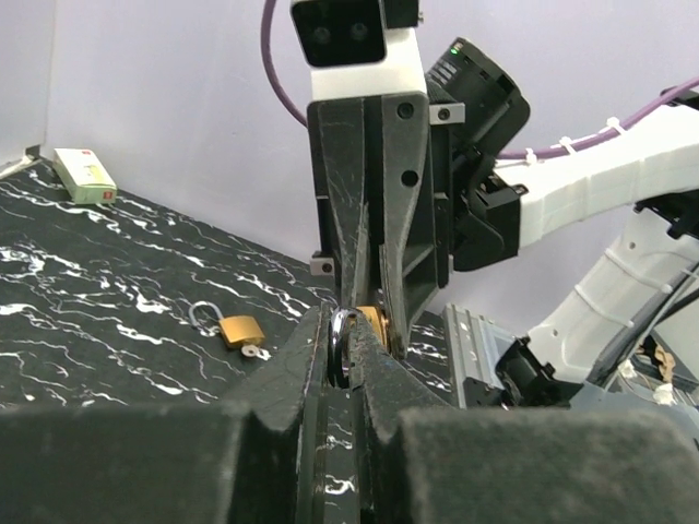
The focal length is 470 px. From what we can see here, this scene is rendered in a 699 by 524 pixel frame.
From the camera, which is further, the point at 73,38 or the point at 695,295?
the point at 695,295

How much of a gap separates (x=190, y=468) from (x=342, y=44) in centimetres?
23.5

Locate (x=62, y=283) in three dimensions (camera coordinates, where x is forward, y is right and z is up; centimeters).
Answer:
(54.9, -33.7, -2.5)

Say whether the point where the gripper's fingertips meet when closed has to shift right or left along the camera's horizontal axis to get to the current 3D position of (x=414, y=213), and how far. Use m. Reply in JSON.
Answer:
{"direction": "right", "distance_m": 0.033}

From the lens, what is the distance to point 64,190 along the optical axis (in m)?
0.703

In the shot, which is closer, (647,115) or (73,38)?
(647,115)

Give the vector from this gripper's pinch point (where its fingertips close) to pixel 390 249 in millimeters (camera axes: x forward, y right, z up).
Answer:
(52, 21, 24)

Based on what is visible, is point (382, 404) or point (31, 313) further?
point (31, 313)

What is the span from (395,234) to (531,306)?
725 mm

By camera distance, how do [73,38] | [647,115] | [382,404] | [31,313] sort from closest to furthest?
[382,404] < [647,115] < [31,313] < [73,38]

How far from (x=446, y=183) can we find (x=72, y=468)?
237mm

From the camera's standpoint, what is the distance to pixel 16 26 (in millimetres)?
633

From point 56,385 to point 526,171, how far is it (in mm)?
461

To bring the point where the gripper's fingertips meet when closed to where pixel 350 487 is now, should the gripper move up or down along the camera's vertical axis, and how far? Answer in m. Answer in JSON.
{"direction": "down", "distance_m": 0.208}

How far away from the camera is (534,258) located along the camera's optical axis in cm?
81.1

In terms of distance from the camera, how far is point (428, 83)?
298 mm

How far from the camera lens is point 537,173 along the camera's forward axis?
370 millimetres

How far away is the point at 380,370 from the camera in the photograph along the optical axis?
9.5 cm

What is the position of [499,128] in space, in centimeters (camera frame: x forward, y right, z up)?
(31.1, 9.9, 8.8)

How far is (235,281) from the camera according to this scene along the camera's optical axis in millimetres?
680

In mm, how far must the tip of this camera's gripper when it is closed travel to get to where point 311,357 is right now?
48

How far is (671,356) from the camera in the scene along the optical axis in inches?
100.10

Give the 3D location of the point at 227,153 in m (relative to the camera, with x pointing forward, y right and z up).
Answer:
(0.757, -0.195, 0.174)

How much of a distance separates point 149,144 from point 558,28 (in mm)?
636

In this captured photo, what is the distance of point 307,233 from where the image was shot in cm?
80.7

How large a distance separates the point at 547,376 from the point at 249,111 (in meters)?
0.555

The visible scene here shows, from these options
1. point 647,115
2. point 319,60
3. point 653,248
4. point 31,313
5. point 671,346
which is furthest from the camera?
point 671,346
